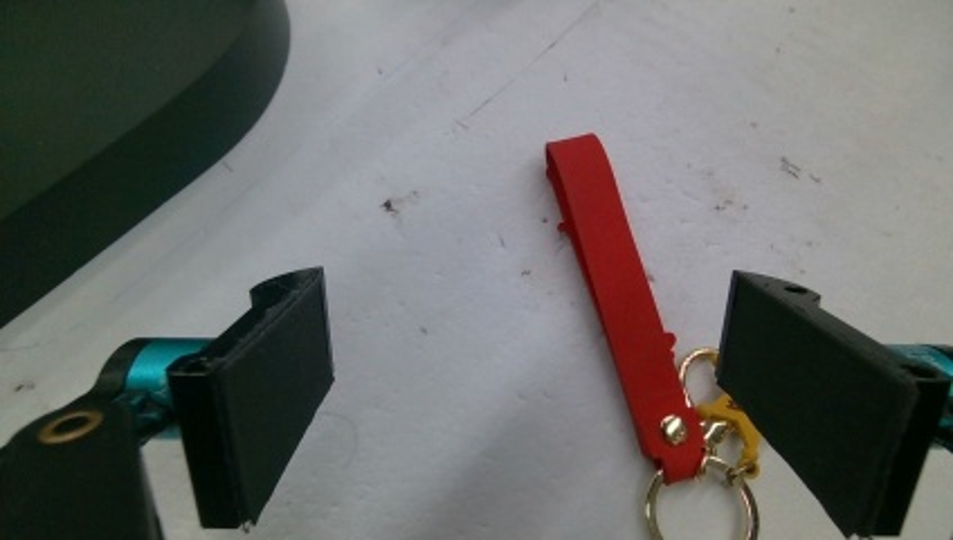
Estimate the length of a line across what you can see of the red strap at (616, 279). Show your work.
Physical size ≈ 10.6 cm
Edge pixels: (566, 141), (688, 477)
Size in pixels = √((688 - 566)² + (477 - 141)²) = 357 px
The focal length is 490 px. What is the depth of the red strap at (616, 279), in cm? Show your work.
Depth = focal length · physical size / size in pixels = 490 · 10.6 / 357 = 14.5 cm
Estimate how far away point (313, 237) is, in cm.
15.8
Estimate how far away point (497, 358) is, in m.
0.147
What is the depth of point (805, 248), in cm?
16.7
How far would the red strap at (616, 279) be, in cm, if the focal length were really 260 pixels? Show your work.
Depth = focal length · physical size / size in pixels = 260 · 10.6 / 357 = 7.7 cm
